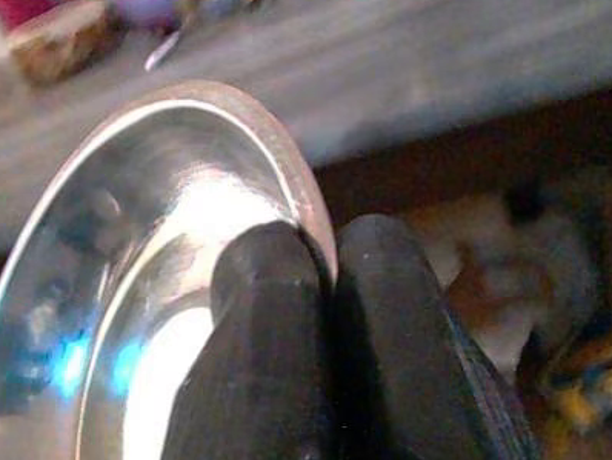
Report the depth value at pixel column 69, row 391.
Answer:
188 mm
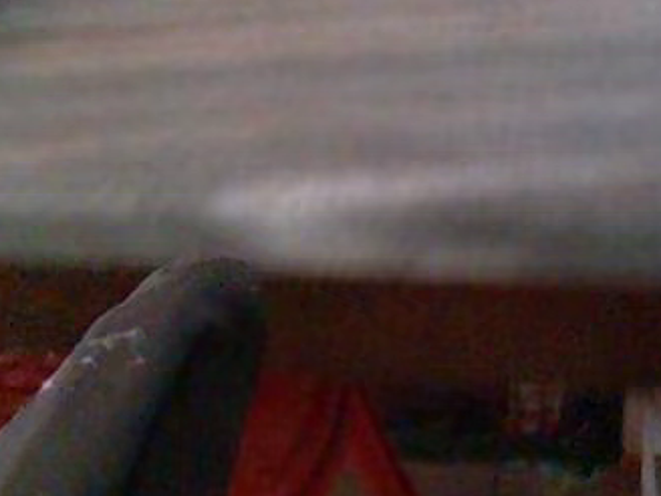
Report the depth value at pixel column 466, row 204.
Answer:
139 mm
